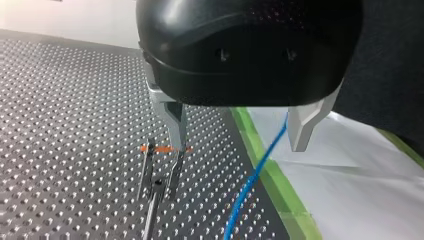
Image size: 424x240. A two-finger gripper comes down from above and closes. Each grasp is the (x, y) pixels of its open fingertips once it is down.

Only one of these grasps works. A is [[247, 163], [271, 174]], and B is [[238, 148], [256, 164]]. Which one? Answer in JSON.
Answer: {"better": "A", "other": "finger_hits_object"}

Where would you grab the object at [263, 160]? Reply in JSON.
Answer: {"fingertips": [[253, 161], [269, 169]]}

